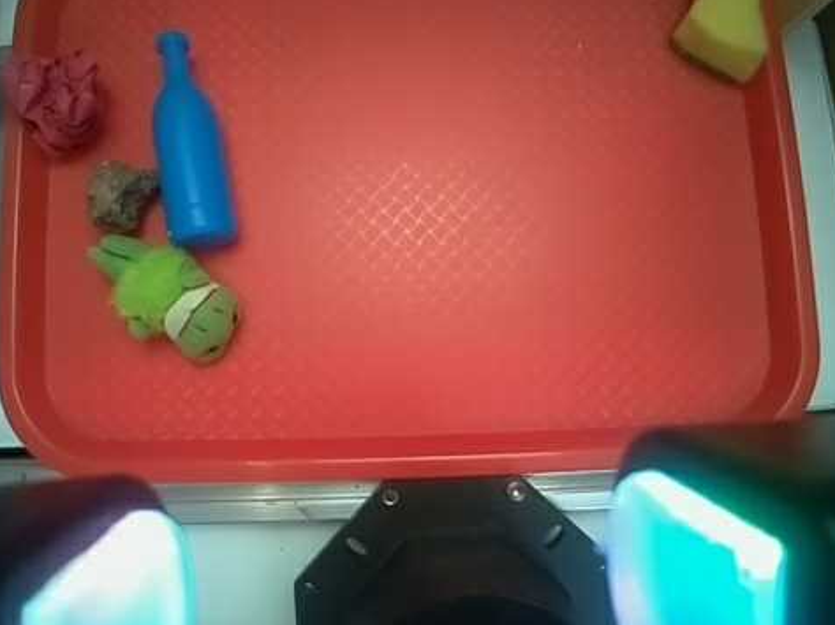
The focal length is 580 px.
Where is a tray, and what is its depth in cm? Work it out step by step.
Pixel: (453, 194)
Edge pixels: (5, 195), (801, 184)
Span in pixels = sqrt((801 - 5)^2 + (195 - 184)^2) = 796 px
Real span ≈ 41.3 cm
Distance from the camera = focal length * real span / span in pixels = 580 * 41.3 / 796 = 30.1 cm
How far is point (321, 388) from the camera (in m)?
0.293
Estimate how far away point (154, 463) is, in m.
0.281
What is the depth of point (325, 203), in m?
0.300
